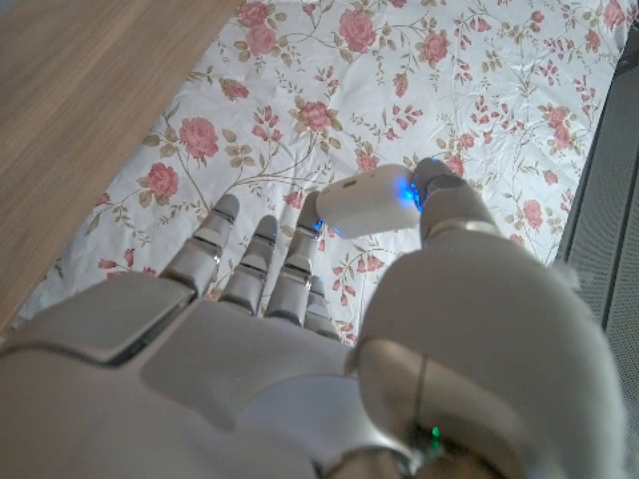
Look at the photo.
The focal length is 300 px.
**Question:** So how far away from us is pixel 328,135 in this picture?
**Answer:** roughly 0.562m

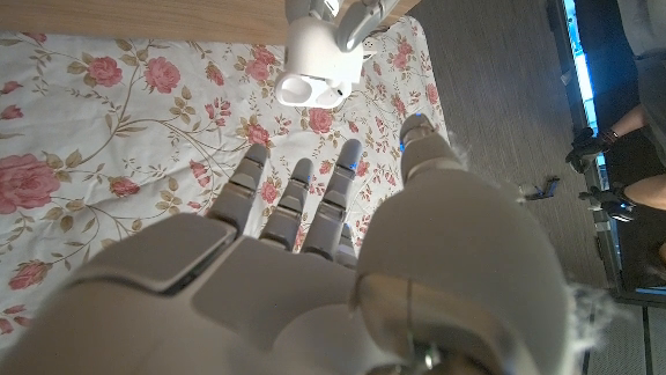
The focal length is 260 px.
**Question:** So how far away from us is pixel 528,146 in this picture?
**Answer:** roughly 1.579m

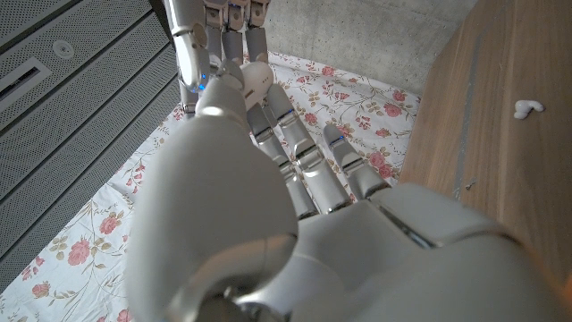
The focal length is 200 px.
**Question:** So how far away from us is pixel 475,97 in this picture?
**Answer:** roughly 0.401m

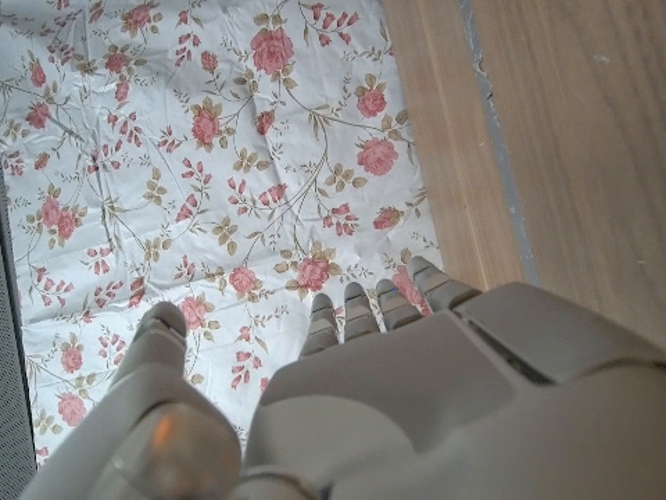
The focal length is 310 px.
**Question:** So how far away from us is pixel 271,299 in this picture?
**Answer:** roughly 0.538m

